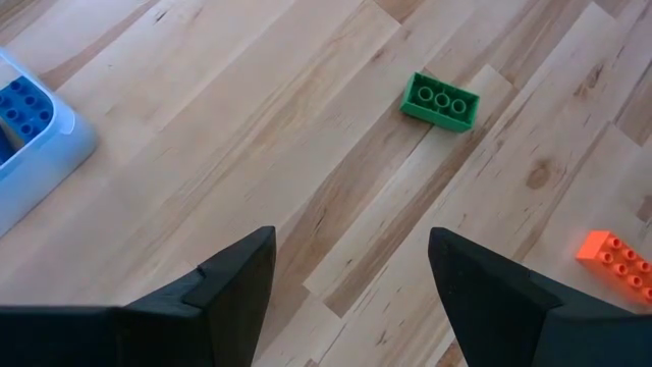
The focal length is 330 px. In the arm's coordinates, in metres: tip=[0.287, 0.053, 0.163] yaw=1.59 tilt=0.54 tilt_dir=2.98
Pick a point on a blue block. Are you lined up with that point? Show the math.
Blue block: at (25, 105)
Where the gripper would land: (318, 245)
Gap right in the image ≈ -0.229 m
Gap up in the image ≈ 0.106 m
Image right, in the arm's axes = (cos(yaw), sin(yaw)) = (cos(1.59), sin(1.59)) = (-0.019, 1.000)
Image up, in the arm's axes = (-sin(yaw), cos(yaw)) = (-1.000, -0.019)
Move = gap right × image right + gap up × image up = -0.229 × (-0.019, 1.000) + 0.106 × (-1.000, -0.019) = (-0.102, -0.231) m
New position = tip + move = (0.287, 0.053) + (-0.102, -0.231) = (0.185, -0.178) m
Distance to move = √((-0.102)² + (-0.231)²) = 0.253 m
Lined up (within 0.02 m)? 0.253 ≥ 0.02, so no
